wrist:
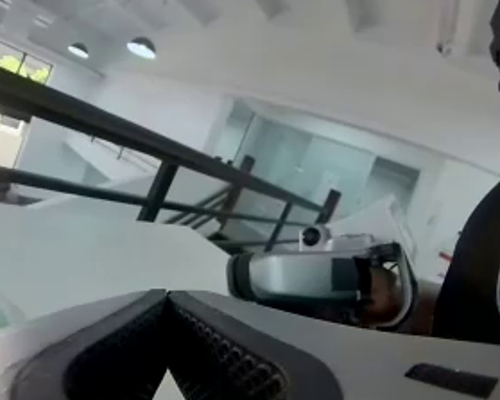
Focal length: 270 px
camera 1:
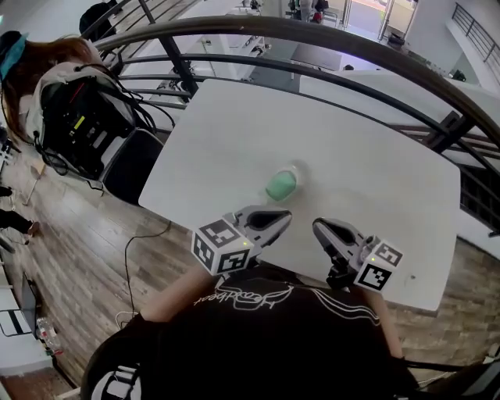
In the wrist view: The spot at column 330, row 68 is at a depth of 4.72 m.
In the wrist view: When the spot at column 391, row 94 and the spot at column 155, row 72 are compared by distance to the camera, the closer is the spot at column 391, row 94.
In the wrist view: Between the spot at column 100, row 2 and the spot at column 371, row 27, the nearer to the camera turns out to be the spot at column 371, row 27.
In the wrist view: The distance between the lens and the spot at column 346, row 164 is 6.76 m.
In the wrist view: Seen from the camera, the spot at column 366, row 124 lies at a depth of 4.36 m.
